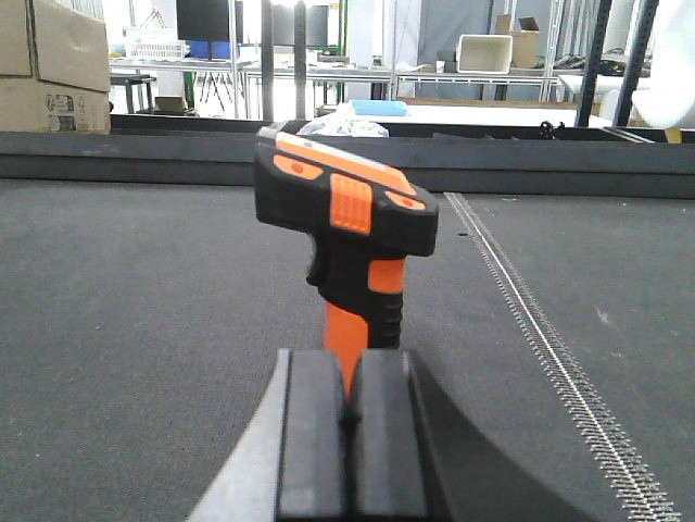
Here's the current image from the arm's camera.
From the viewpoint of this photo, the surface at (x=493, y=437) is 349mm away.
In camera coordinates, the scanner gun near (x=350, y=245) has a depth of 282mm.
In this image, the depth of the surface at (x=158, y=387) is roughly 389mm.
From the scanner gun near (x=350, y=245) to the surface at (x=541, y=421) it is 195mm.
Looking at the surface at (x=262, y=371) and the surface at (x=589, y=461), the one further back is the surface at (x=262, y=371).
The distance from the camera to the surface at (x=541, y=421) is 365mm.
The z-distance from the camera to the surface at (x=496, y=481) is 76mm.
